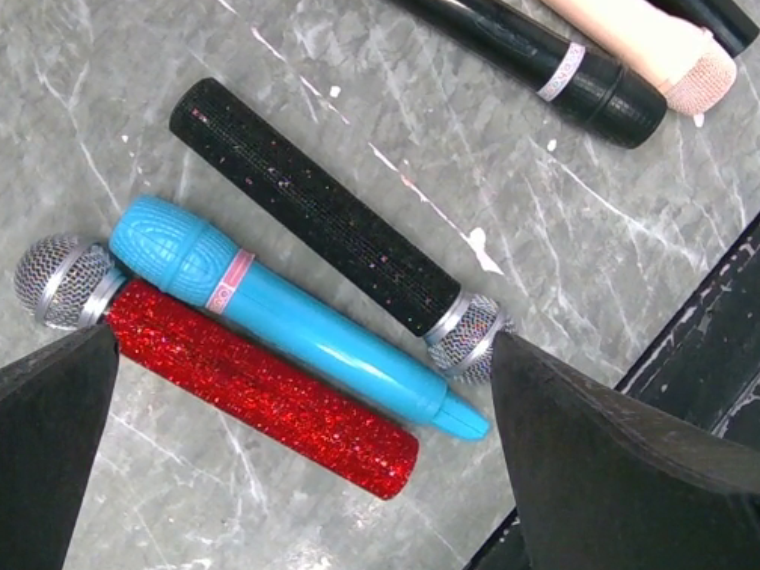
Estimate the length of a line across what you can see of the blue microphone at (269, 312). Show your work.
Actual span ≈ 22.3 cm
Opposite edges: (123, 215), (457, 437)
Span in the image = sqrt((457 - 123)^2 + (437 - 215)^2) = 401 px
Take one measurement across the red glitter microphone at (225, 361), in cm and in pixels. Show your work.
Actual span ≈ 23.1 cm
Opposite edges: (23, 258), (415, 459)
Span in the image = sqrt((415 - 23)^2 + (459 - 258)^2) = 441 px
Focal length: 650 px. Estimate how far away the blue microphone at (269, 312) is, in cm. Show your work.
Depth = focal length * actual span / span in the image = 650 * 22.3 / 401 = 36.1 cm
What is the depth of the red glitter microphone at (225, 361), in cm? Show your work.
Depth = focal length * actual span / span in the image = 650 * 23.1 / 441 = 34.0 cm
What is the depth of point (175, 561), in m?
0.37
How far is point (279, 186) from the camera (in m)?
0.36
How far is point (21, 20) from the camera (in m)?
0.38
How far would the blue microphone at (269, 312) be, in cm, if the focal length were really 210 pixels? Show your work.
Depth = focal length * actual span / span in the image = 210 * 22.3 / 401 = 11.7 cm
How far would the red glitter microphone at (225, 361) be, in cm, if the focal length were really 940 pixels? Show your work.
Depth = focal length * actual span / span in the image = 940 * 23.1 / 441 = 49.2 cm
